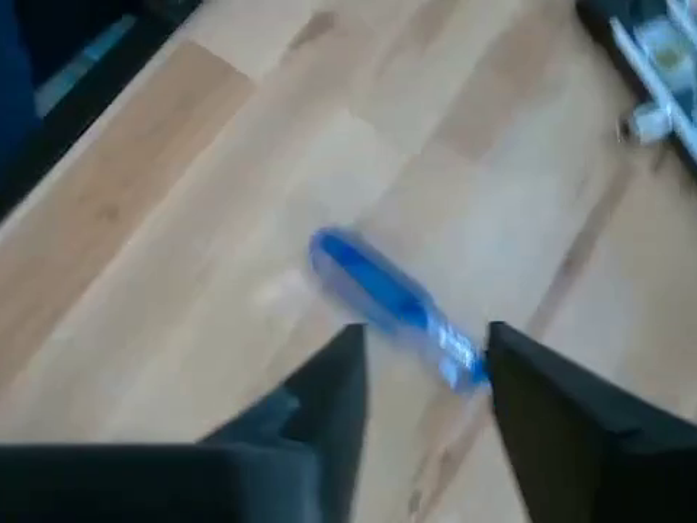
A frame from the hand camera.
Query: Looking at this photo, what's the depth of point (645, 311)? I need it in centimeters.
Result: 21.0cm
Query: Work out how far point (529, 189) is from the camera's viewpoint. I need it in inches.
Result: 8.9in
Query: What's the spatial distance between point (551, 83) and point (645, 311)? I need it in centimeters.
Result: 12.5cm
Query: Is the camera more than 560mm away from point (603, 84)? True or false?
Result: false
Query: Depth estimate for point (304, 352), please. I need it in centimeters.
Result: 20.8cm
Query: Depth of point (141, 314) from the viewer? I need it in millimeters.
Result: 213mm
